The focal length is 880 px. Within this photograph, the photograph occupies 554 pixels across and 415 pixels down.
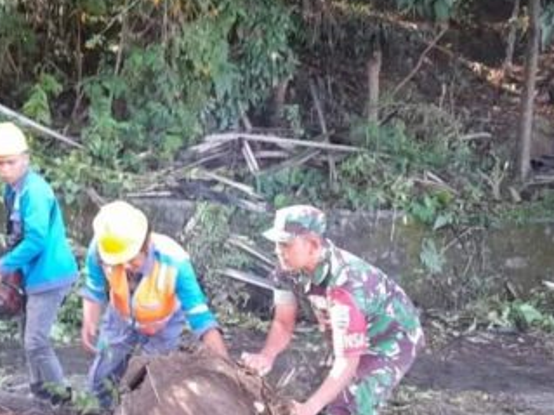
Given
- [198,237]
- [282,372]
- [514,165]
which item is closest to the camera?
[282,372]

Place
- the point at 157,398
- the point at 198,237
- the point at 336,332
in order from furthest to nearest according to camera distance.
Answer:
the point at 198,237 → the point at 336,332 → the point at 157,398

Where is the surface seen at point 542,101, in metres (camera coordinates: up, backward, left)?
(1.35, -11.88, -3.39)

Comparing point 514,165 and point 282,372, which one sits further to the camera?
point 514,165

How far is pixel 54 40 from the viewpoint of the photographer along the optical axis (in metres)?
9.64

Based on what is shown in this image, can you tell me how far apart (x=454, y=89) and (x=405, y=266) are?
366 centimetres

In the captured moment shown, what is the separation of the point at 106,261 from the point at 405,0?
5365 mm

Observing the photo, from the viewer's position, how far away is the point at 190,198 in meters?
8.51

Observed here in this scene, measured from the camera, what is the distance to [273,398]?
12.5ft

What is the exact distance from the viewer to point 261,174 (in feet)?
29.6

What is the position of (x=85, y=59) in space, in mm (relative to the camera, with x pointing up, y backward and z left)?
(1667, -9847, 2154)

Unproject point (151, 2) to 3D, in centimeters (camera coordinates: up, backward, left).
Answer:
(209, -902, 128)

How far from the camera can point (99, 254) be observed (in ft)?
14.7

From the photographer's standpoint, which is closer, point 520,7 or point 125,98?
point 125,98

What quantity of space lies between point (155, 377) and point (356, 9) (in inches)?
317

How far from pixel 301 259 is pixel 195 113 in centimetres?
535

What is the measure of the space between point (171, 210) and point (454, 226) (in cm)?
278

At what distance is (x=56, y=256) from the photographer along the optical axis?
528 centimetres

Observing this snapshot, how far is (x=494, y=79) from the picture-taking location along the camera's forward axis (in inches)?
477

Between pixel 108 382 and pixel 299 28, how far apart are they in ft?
22.2

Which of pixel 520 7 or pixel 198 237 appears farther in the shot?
pixel 520 7

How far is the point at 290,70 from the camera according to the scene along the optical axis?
996 cm

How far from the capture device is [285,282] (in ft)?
15.2
